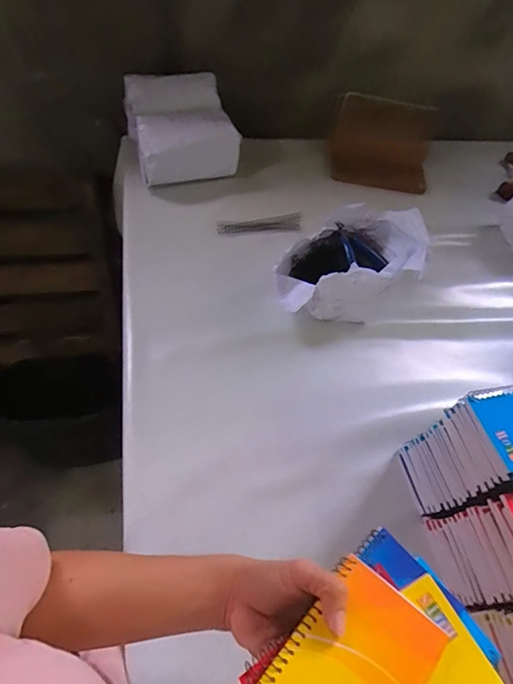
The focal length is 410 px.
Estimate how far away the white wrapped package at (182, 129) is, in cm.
81.4
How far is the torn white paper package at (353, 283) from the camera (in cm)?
68.5
